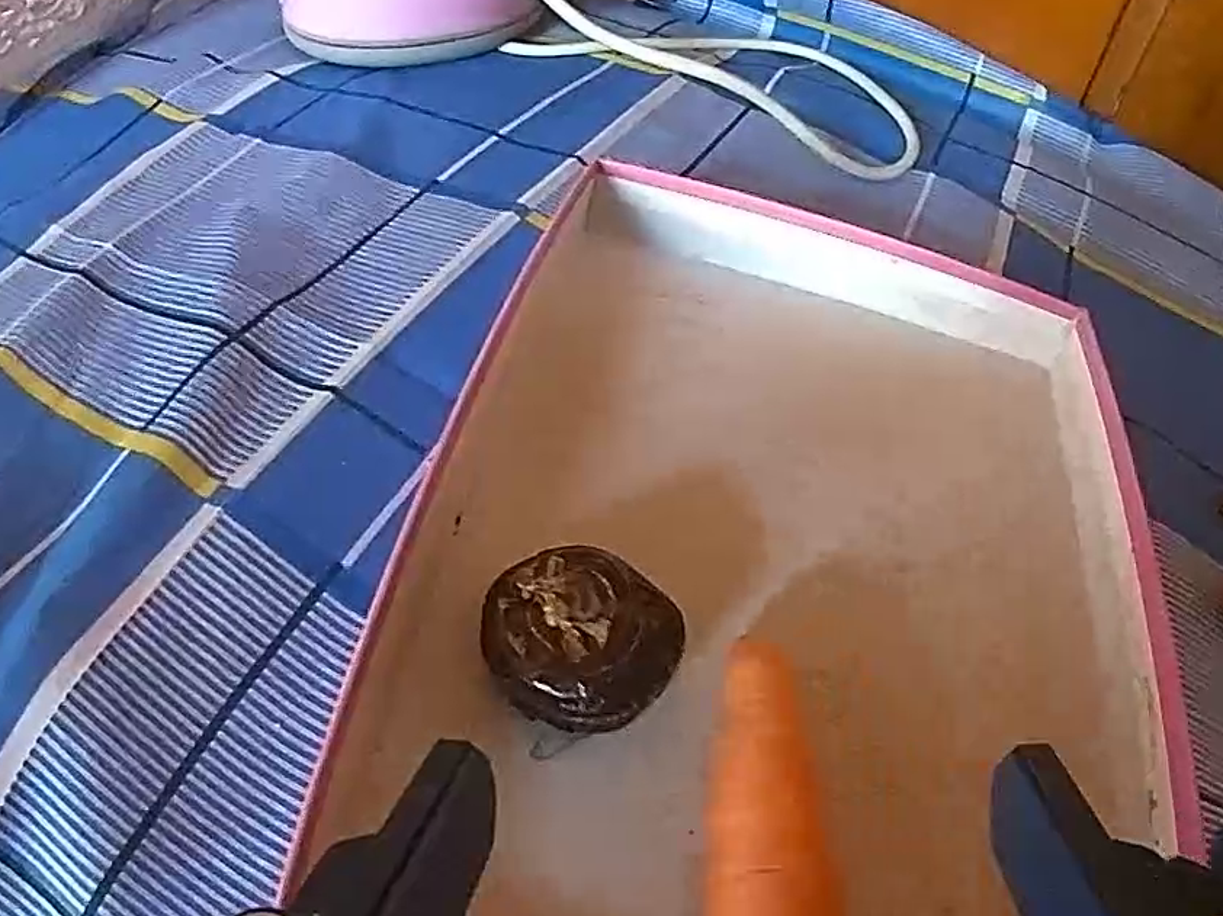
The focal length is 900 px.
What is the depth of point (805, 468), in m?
0.261
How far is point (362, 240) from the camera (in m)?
0.285
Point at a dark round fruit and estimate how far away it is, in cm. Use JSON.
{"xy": [580, 632], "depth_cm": 18.3}
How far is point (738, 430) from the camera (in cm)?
26.4
